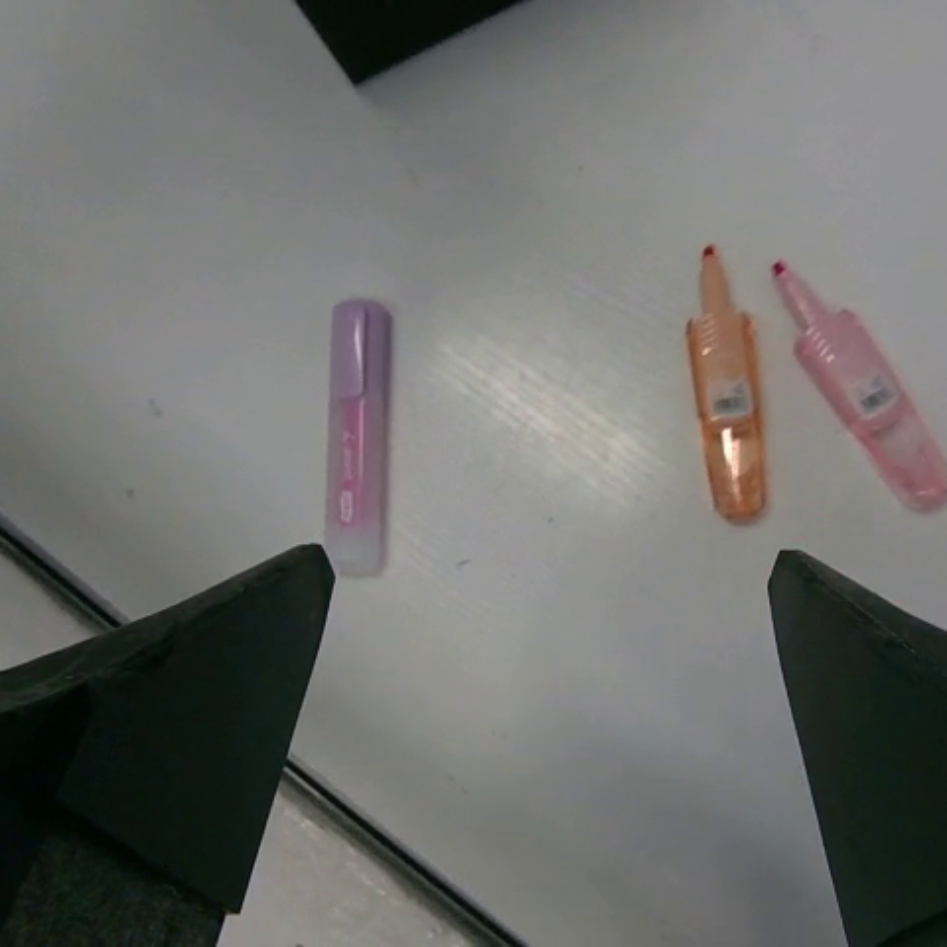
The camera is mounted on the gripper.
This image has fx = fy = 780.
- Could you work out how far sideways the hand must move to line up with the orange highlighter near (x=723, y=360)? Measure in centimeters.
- 6.4 cm right
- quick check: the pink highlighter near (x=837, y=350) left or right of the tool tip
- right
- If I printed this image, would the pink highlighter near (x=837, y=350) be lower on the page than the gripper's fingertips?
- no
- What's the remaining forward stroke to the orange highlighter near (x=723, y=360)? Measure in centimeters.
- about 15.2 cm
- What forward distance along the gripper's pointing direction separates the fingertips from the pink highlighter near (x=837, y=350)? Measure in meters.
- about 0.152 m
